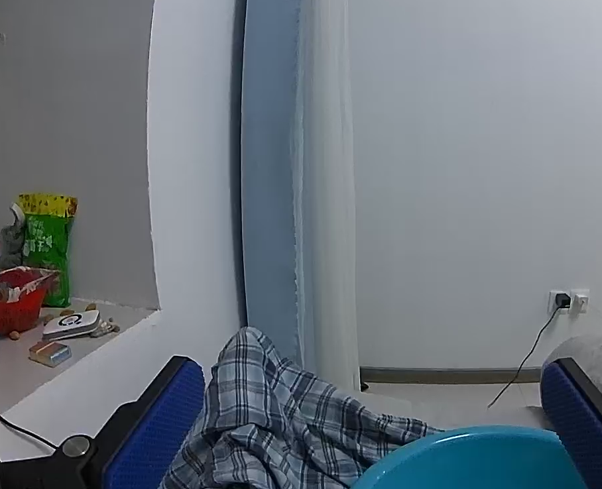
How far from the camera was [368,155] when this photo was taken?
1414mm

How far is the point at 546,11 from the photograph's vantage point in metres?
1.11

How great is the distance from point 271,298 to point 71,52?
69.0cm

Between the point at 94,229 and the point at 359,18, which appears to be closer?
the point at 94,229

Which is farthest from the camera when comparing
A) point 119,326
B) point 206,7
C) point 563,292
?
point 563,292

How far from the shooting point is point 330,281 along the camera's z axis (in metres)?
0.94

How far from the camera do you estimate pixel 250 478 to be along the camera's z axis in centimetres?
40.2

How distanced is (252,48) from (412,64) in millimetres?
708

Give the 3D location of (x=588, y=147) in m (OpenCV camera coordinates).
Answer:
(1.022, -0.359, 1.173)

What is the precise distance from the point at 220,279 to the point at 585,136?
51.57 inches

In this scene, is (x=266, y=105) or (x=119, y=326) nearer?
(x=119, y=326)

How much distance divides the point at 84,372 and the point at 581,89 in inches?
64.12

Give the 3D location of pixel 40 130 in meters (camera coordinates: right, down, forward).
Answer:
(-0.534, -0.220, 0.676)

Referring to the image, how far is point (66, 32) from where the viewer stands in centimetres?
62.5

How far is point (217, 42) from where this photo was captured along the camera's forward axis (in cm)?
81.3

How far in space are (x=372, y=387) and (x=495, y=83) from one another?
1.24m

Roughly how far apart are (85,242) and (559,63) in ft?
5.05

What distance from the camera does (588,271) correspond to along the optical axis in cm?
125.5

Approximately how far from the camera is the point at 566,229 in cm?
125.5

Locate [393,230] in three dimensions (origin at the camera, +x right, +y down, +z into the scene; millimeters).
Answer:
(332, -49, 1442)

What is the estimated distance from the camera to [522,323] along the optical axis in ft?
4.49

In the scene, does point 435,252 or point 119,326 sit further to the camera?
point 435,252

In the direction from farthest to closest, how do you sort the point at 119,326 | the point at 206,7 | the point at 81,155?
the point at 206,7 > the point at 81,155 > the point at 119,326
